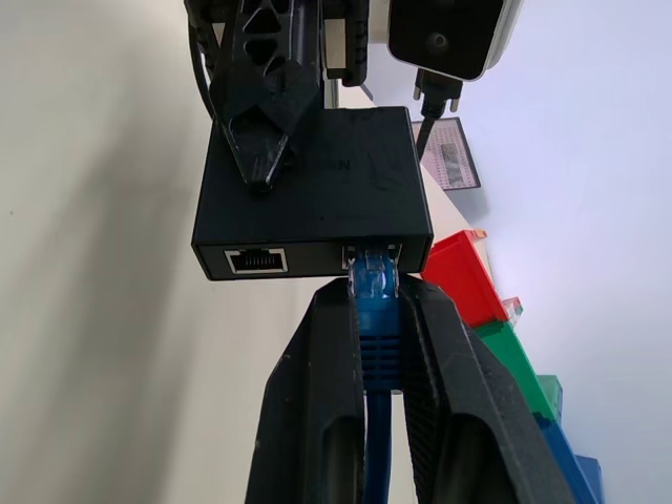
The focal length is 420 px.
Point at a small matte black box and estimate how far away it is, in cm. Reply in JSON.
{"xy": [351, 191], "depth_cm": 10.2}
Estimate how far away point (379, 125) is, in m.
0.114
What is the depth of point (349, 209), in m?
0.100
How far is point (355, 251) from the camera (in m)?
0.096
